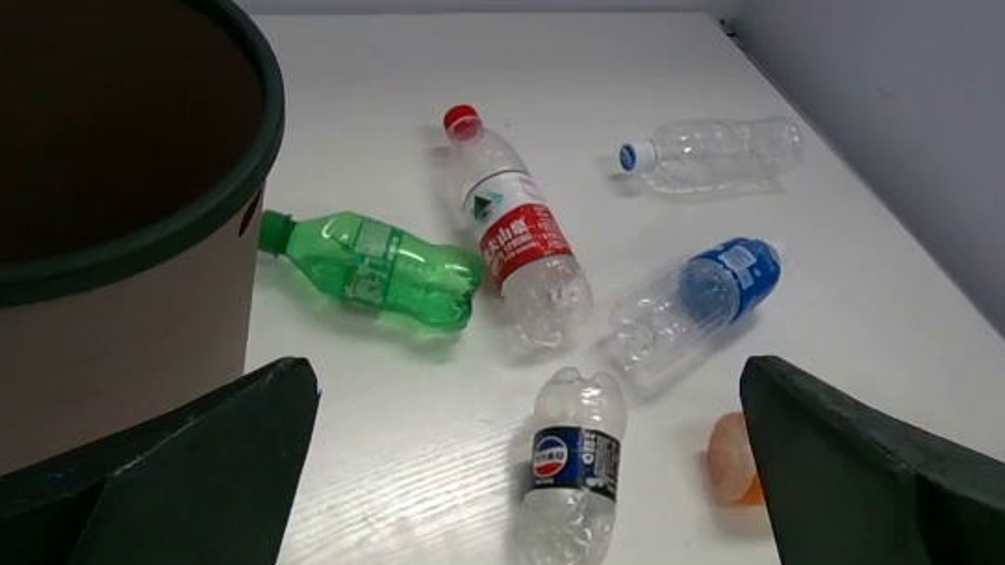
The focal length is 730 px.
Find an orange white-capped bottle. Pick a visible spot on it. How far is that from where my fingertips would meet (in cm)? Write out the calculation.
Where the fingertips would meet: pixel (525, 371), depth ~ 14.9 cm
Orange white-capped bottle: pixel (727, 456), depth ~ 51.4 cm
Ahead = object depth - fingertip depth = 51.4 - 14.9 = 36.5 cm
Right of the fingertips ~ 12.9 cm
Down from the fingertips ~ 10.1 cm
Distance = sqrt(ahead**2 + right**2 + down**2) = sqrt(36.5**2 + 12.9**2 + 10.1**2) = 40.0 cm
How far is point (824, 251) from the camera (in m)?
0.75
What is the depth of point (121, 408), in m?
0.28
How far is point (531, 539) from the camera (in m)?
0.43
